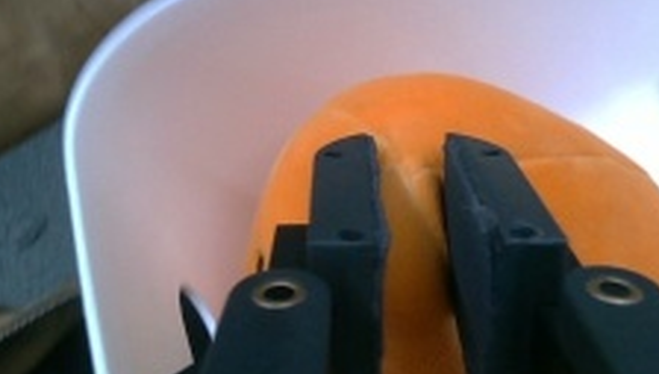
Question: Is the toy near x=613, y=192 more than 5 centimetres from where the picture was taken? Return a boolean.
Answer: True

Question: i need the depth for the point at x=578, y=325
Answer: Roughly 6.5 centimetres.

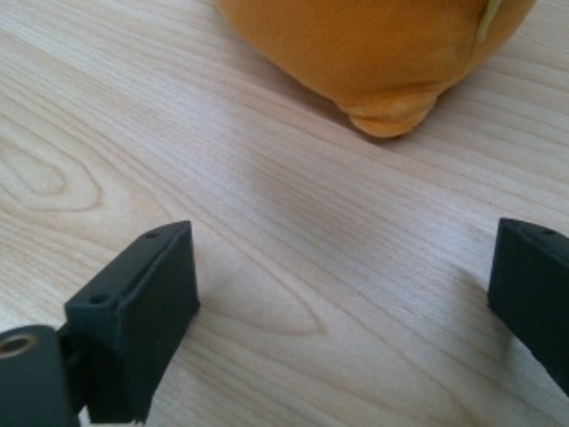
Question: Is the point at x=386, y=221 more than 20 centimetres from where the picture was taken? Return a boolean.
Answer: False

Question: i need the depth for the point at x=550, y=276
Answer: Roughly 6.8 centimetres.

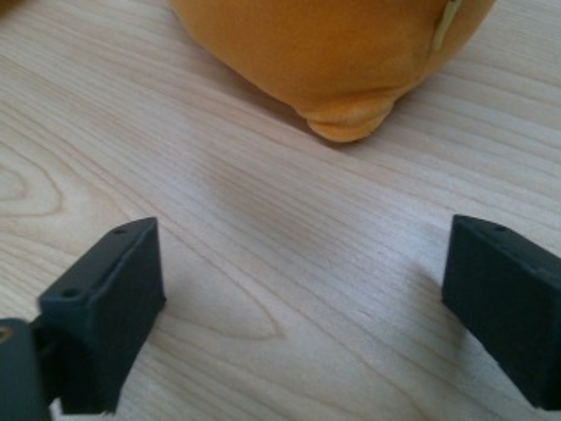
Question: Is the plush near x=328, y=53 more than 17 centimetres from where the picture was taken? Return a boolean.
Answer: False

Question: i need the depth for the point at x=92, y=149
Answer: Roughly 13.1 centimetres.

